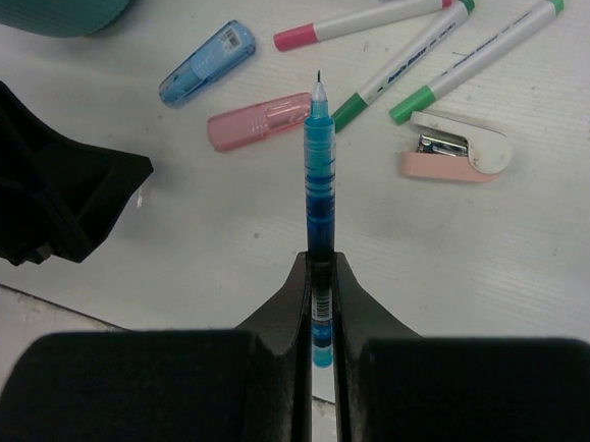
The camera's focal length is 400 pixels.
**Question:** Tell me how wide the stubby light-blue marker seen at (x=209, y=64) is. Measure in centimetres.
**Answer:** about 2.5 cm

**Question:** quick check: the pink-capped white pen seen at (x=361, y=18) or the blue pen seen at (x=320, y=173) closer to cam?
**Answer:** the blue pen

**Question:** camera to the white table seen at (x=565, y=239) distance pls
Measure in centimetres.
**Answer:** about 26.3 cm

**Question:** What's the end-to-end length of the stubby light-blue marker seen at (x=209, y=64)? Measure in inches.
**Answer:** about 3.4 in

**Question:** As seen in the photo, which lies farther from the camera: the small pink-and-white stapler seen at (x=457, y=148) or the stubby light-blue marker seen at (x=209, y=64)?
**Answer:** the stubby light-blue marker

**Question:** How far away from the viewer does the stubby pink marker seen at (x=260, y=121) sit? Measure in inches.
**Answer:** about 11.3 in

